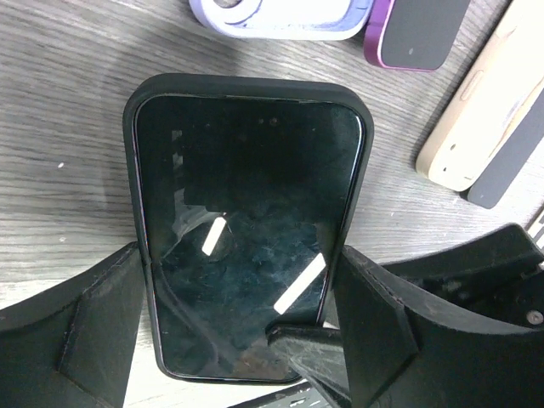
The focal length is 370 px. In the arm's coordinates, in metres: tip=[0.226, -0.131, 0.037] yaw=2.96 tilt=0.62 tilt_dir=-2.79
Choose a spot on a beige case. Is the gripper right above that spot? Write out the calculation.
Beige case: at (535, 34)
Where the gripper would land: (236, 250)
Gap right in the image ≈ 0.218 m
Gap up in the image ≈ 0.065 m
Image right, in the arm's axes = (cos(yaw), sin(yaw)) = (cos(2.96), sin(2.96)) = (-0.984, 0.181)
Image up, in the arm's axes = (-sin(yaw), cos(yaw)) = (-0.181, -0.984)
Move = gap right * image right + gap up * image up = 0.218 * (-0.984, 0.181) + 0.065 * (-0.181, -0.984) = (-0.226, -0.025) m
Goal = tip + move = (0.226, -0.131) + (-0.226, -0.025) = (0.000, -0.156) m
Length of the move = sqrt((-0.226)^2 + (-0.025)^2) = 0.227 m
Lined up (within 0.02 m)? 0.227 >= 0.02, so no
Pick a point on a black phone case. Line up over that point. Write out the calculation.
Black phone case: at (167, 84)
Where the gripper would land: (236, 250)
Gap right in the image ≈ -0.022 m
Gap up in the image ≈ 0.069 m
Image right, in the arm's axes = (cos(yaw), sin(yaw)) = (cos(2.96), sin(2.96)) = (-0.984, 0.181)
Image up, in the arm's axes = (-sin(yaw), cos(yaw)) = (-0.181, -0.984)
Move = gap right * image right + gap up * image up = -0.022 * (-0.984, 0.181) + 0.069 * (-0.181, -0.984) = (0.009, -0.072) m
Goal = tip + move = (0.226, -0.131) + (0.009, -0.072) = (0.235, -0.203) m
Length of the move = sqrt(0.009^2 + (-0.072)^2) = 0.073 m
Lined up before the move (within 0.02 m)? 0.073 >= 0.02, so no
